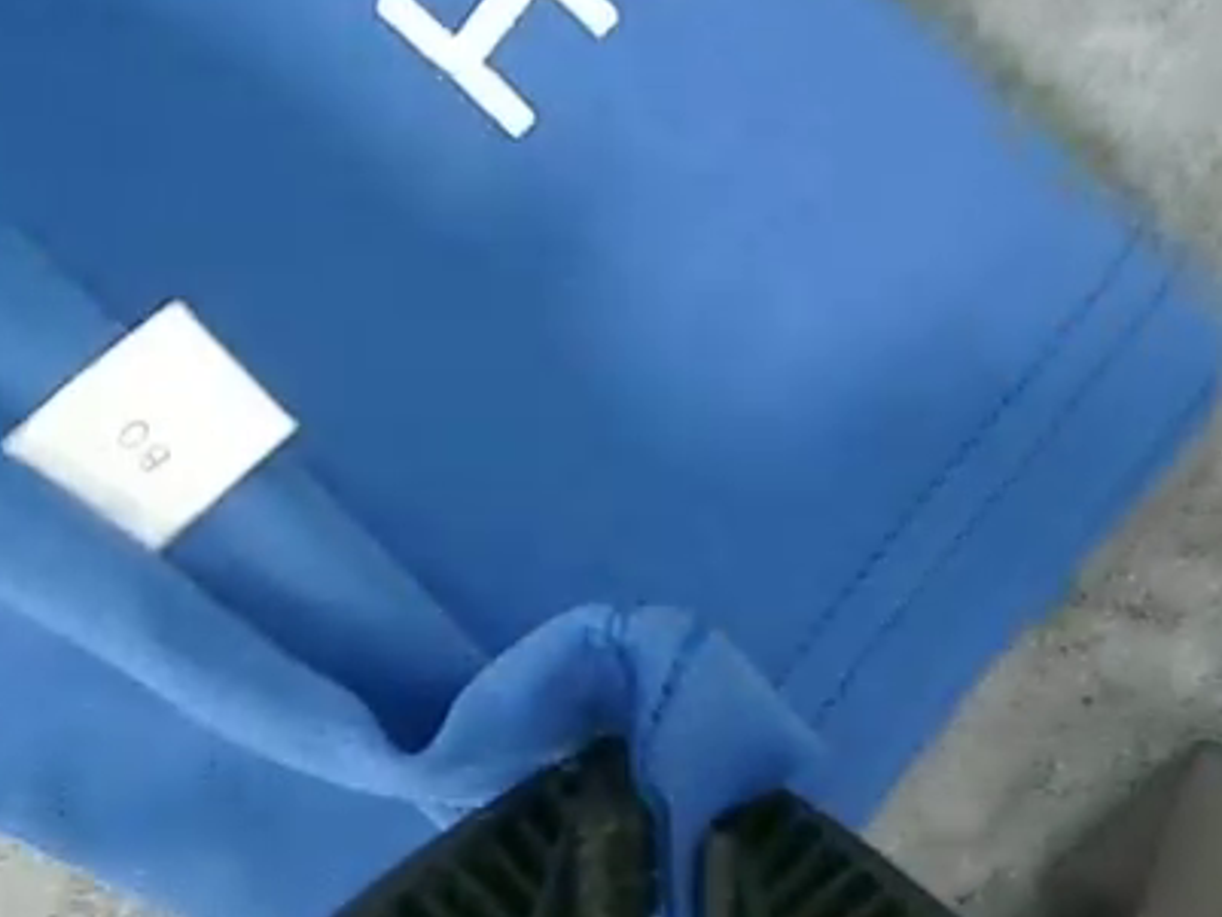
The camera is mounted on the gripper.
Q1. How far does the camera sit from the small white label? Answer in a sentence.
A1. The camera is 159 mm from the small white label.

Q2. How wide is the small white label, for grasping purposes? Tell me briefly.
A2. About 24 mm, judging by the image.

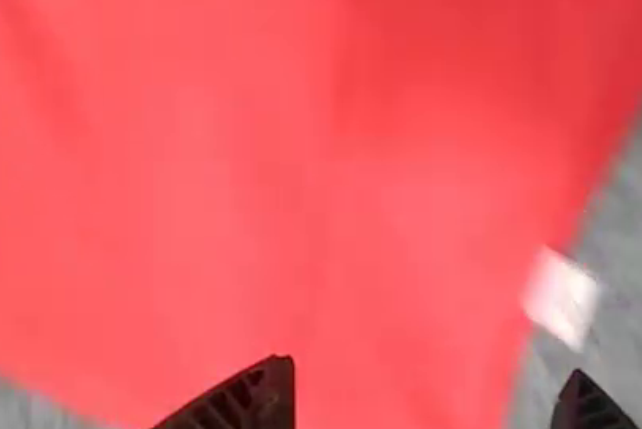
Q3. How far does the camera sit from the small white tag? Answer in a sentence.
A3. The camera is 187 mm from the small white tag.

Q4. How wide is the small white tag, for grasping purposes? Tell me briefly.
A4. About 19 mm, judging by the image.

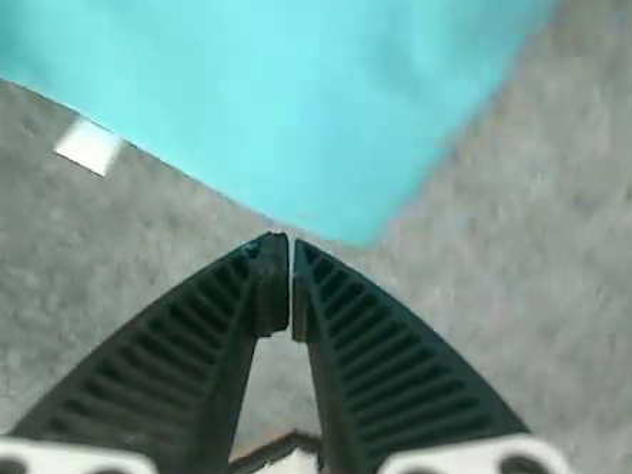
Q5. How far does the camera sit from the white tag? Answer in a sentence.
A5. The camera is 214 mm from the white tag.

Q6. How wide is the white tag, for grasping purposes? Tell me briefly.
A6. About 18 mm, judging by the image.

